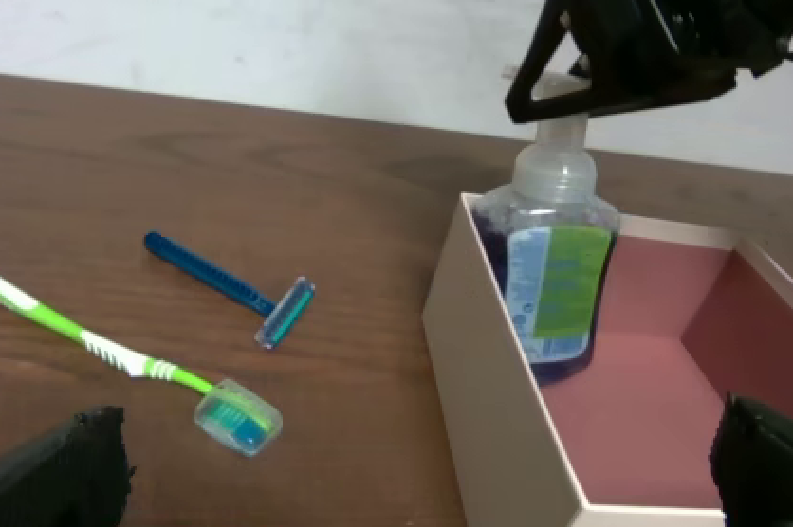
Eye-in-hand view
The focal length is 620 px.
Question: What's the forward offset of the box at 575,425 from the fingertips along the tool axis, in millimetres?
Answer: Roughly 187 millimetres.

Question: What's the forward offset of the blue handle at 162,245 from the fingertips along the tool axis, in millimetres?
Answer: Roughly 263 millimetres.

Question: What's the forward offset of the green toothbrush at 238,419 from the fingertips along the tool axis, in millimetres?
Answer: Roughly 145 millimetres.

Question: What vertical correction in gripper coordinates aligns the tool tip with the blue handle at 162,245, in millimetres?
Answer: Down: 112 millimetres.

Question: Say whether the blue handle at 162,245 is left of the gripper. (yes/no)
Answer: Yes.

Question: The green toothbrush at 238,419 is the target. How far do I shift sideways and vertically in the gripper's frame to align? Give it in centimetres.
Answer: Left: 8.0 centimetres, down: 14.0 centimetres.

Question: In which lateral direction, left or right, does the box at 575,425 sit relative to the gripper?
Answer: Right.

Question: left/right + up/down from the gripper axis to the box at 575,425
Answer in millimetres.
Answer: Right: 93 millimetres, down: 184 millimetres.

